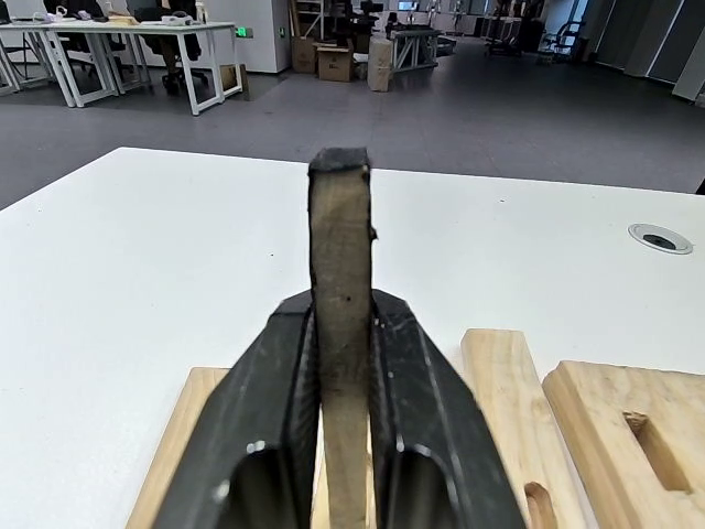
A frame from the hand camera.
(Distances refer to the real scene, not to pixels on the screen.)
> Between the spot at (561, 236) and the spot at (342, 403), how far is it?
around 14.4 in
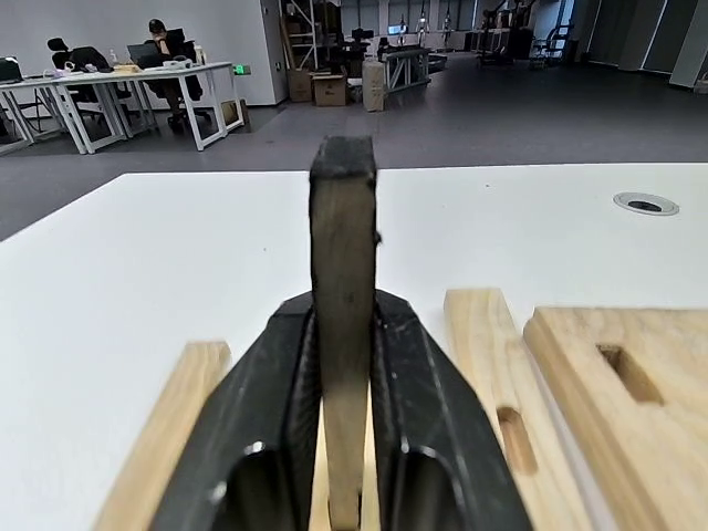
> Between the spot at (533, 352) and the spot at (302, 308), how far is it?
around 6.8 in
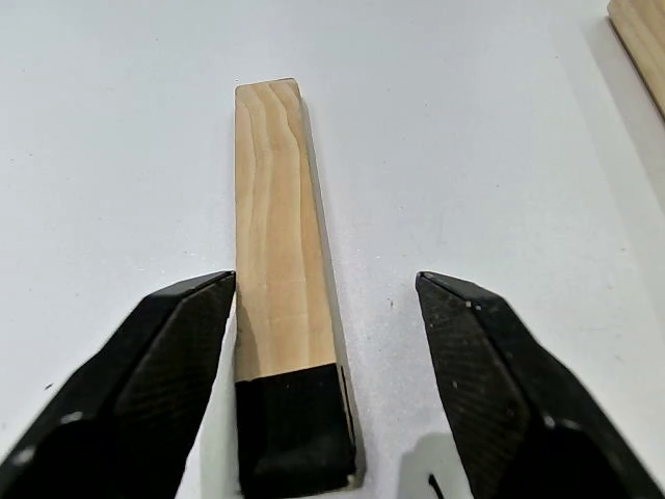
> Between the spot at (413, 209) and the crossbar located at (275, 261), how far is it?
around 2.4 in
